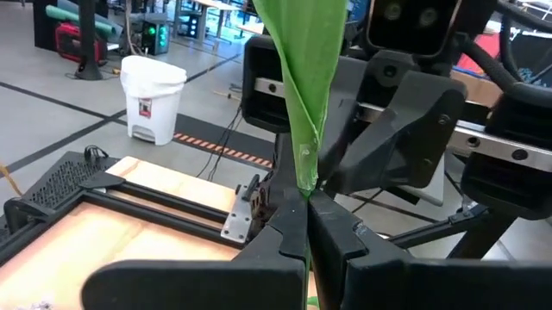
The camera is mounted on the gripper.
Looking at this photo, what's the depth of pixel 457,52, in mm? Approximately 153mm.
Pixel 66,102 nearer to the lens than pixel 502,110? No.
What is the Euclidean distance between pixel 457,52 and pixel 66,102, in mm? 3188mm or so.
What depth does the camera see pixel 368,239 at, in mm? It's about 66mm away.
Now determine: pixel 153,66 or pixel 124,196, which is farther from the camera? Pixel 153,66, it's more distant.
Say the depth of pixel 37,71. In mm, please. It's roughly 2906mm from the lens.
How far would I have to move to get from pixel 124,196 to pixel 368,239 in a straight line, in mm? Best guess: 622mm.
